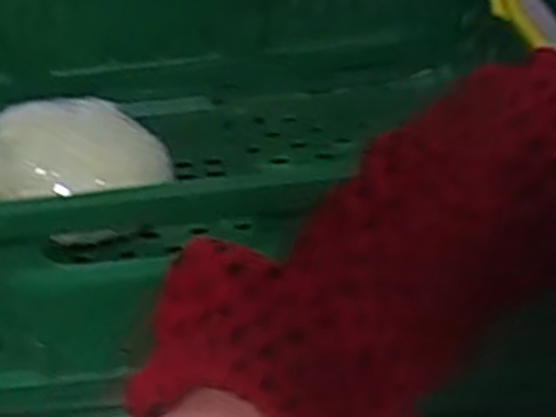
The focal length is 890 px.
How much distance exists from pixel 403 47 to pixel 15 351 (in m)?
0.517

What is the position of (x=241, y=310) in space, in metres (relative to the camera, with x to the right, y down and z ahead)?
(-0.013, 0.034, 0.306)

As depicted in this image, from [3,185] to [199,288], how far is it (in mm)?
408

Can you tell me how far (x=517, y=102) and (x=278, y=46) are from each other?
1.741ft

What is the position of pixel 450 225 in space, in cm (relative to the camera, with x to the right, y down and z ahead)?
(6.1, 0.6, 34.9)

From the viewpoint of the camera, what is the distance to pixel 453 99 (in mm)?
391

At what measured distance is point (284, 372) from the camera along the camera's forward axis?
0.289 metres

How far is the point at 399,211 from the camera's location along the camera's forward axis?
0.355 meters

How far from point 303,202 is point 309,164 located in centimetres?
33.6

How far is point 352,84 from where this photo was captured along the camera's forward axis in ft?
2.996

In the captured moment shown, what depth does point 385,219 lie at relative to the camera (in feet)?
1.153

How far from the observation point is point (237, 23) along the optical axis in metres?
0.863

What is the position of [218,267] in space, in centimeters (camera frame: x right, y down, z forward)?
(-2.1, 2.1, 32.0)

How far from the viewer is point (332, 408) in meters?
0.297

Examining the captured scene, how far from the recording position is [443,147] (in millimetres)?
376

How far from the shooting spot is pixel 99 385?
0.587m

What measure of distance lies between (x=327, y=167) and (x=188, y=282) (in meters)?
0.519
